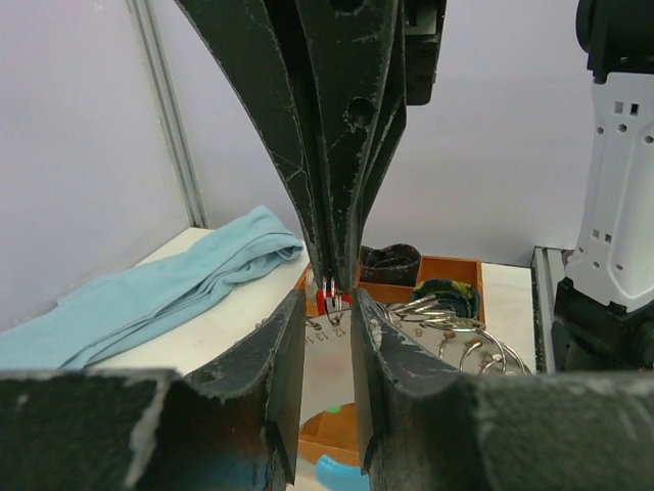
Depth reading at the spot at pixel (265, 297)?

0.65m.

Checking: how far is the spot at pixel (349, 419) from my camera right now?

0.43m.

Straight-line distance, the spot at pixel (608, 302) to the spot at pixel (265, 297)?

0.46m.

Who's closer to the camera, the spot at pixel (559, 292) or the spot at pixel (422, 277)?

The spot at pixel (559, 292).

